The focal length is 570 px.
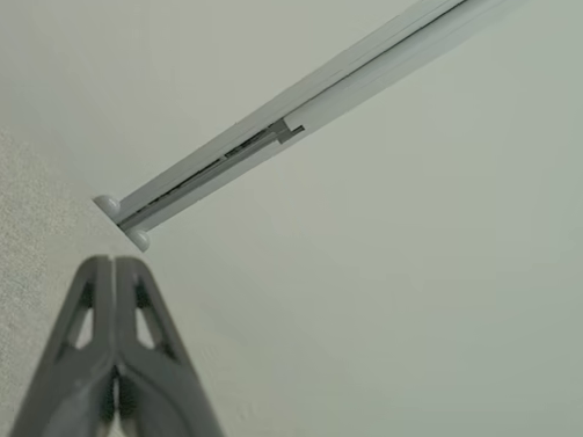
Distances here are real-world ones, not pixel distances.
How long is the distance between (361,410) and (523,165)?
19.74 inches

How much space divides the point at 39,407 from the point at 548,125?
0.860m

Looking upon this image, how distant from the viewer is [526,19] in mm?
756

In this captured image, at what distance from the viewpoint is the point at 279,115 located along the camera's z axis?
2.493 ft

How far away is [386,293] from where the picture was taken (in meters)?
0.944

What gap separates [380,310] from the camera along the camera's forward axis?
3.142ft

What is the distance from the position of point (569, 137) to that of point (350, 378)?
48.8cm

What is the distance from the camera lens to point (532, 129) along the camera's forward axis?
835 millimetres

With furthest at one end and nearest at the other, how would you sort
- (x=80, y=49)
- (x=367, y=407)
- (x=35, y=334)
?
(x=367, y=407)
(x=80, y=49)
(x=35, y=334)

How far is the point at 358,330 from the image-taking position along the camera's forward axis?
0.975 metres

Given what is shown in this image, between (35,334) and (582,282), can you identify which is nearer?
(35,334)

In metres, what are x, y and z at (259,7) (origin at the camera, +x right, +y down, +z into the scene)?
(-0.039, -0.248, 0.683)

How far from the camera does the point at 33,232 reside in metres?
0.294

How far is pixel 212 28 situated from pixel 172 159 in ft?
0.585

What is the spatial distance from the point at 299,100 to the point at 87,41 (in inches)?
10.92

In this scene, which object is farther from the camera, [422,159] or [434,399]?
[434,399]

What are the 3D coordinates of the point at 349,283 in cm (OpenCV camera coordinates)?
(8.2, 9.8, 92.1)

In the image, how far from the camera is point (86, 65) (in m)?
0.671

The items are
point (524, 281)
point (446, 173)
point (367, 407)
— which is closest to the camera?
point (446, 173)

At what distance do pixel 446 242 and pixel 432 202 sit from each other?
0.076 metres

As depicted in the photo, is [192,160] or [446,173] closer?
[192,160]

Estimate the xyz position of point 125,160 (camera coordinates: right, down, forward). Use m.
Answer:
(-0.222, -0.081, 0.748)

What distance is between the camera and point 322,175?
2.675 ft
